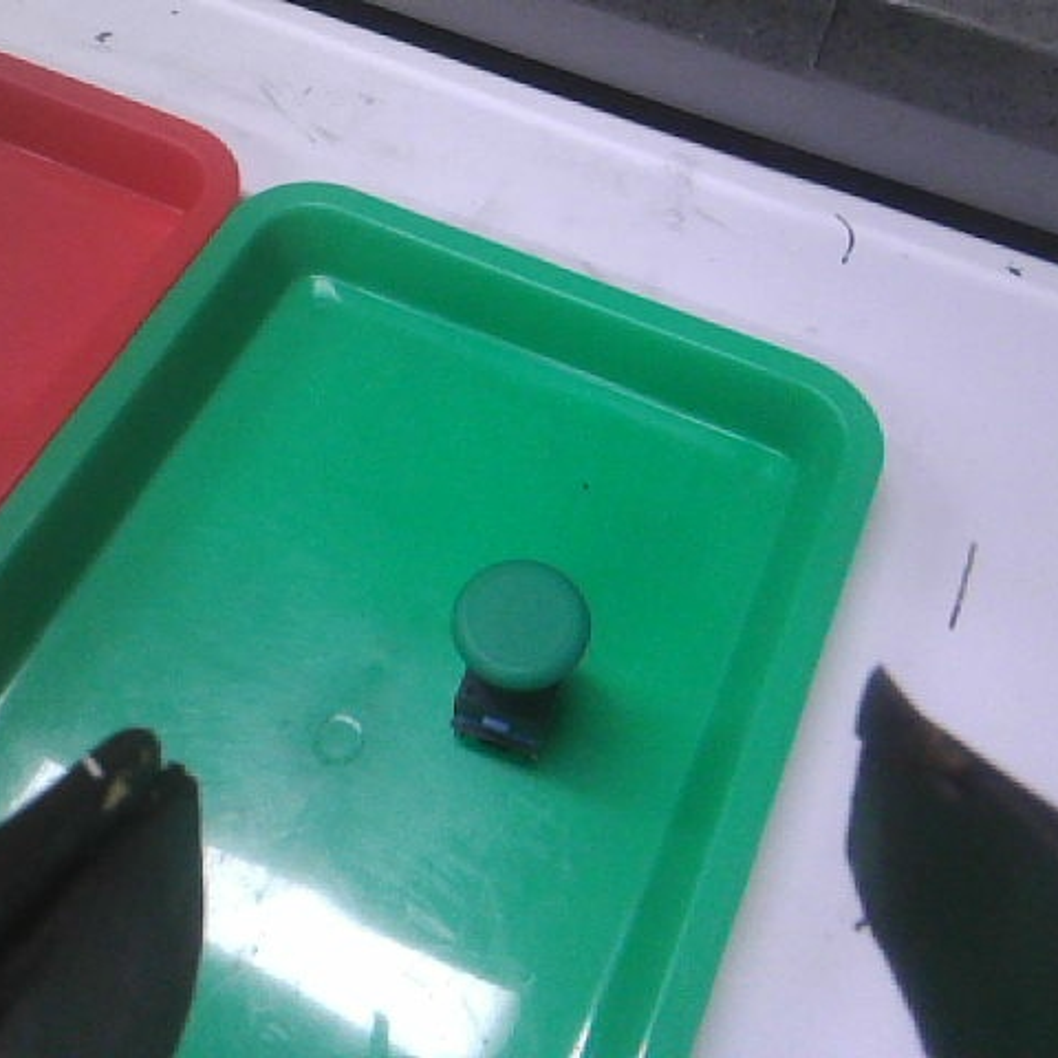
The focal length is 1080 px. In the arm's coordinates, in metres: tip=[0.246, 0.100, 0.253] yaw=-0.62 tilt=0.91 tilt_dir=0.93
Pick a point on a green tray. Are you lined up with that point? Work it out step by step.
Green tray: at (373, 406)
Where the gripper would land if lowered straight down: (500, 1042)
Gap right in the image ≈ -0.046 m
Gap up in the image ≈ 0.216 m
Image right, in the arm's axes = (cos(yaw), sin(yaw)) = (cos(-0.62), sin(-0.62)) = (0.814, -0.581)
Image up, in the arm's axes = (-sin(yaw), cos(yaw)) = (0.581, 0.814)
Move = gap right × image right + gap up × image up = -0.046 × (0.814, -0.581) + 0.216 × (0.581, 0.814) = (0.088, 0.203) m
Target = tip + move = (0.246, 0.100) + (0.088, 0.203) = (0.334, 0.303) m
Length of the move = √(0.088² + 0.203²) = 0.221 m
Lined up (within 0.02 m)? 0.221 ≥ 0.02, so no
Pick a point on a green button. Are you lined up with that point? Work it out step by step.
Green button: at (519, 616)
Where the gripper would land if lowered straight down: (500, 1042)
Gap right in the image ≈ 0.005 m
Gap up in the image ≈ 0.095 m
Image right, in the arm's axes = (cos(yaw), sin(yaw)) = (cos(-0.62), sin(-0.62)) = (0.814, -0.581)
Image up, in the arm's axes = (-sin(yaw), cos(yaw)) = (0.581, 0.814)
Move = gap right × image right + gap up × image up = 0.005 × (0.814, -0.581) + 0.095 × (0.581, 0.814) = (0.059, 0.074) m
Target = tip + move = (0.246, 0.100) + (0.059, 0.074) = (0.305, 0.174) m
Length of the move = √(0.059² + 0.074²) = 0.095 m
Lined up (within 0.02 m)? 0.095 ≥ 0.02, so no
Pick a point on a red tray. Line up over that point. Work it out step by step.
Red tray: at (1, 210)
Where the gripper would land if lowered straight down: (500, 1042)
Gap right in the image ≈ -0.202 m
Gap up in the image ≈ 0.307 m
Image right, in the arm's axes = (cos(yaw), sin(yaw)) = (cos(-0.62), sin(-0.62)) = (0.814, -0.581)
Image up, in the arm's axes = (-sin(yaw), cos(yaw)) = (0.581, 0.814)
Move = gap right × image right + gap up × image up = -0.202 × (0.814, -0.581) + 0.307 × (0.581, 0.814) = (0.014, 0.367) m
Target = tip + move = (0.246, 0.100) + (0.014, 0.367) = (0.260, 0.467) m
Length of the move = √(0.014² + 0.367²) = 0.367 m
Lined up already (within 0.02 m)? 0.367 ≥ 0.02, so no
